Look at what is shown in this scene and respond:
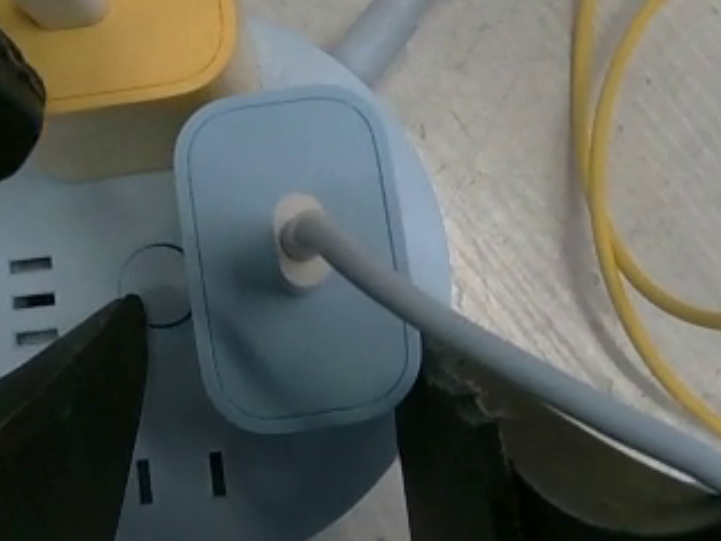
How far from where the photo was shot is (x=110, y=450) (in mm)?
124

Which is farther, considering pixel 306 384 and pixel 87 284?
pixel 87 284

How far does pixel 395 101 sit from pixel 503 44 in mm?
25

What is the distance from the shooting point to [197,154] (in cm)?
11.0

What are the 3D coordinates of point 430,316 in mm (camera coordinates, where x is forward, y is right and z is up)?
(91, 7, -4)

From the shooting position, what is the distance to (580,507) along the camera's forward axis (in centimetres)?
6.9

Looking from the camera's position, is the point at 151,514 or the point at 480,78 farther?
the point at 480,78

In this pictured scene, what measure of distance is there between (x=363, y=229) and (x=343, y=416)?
0.02m

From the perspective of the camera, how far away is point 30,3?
0.337 feet

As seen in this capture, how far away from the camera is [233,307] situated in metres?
0.11

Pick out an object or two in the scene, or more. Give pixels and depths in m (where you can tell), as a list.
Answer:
- socket (7,350)
- yellow plug (122,7): 0.110 m
- light-blue plug (258,327): 0.111 m

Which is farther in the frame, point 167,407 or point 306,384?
point 167,407

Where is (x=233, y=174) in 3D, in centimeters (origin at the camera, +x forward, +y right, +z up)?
(11.1, -1.6, 1.2)

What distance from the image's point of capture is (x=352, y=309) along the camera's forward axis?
11.2 centimetres

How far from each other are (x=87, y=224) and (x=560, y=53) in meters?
0.10

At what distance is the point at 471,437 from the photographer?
0.09 m

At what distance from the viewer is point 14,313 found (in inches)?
5.99

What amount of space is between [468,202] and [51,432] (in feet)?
0.35
